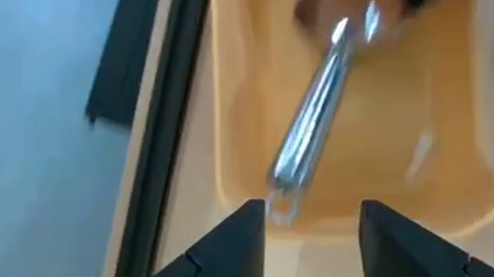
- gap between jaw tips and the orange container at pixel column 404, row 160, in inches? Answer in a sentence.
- The orange container at pixel column 404, row 160 lies roughly 7.7 in from the fingertips.
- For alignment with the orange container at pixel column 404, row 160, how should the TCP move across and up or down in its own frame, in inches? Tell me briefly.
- You'd move 3.0 in to the right and 2.2 in down.
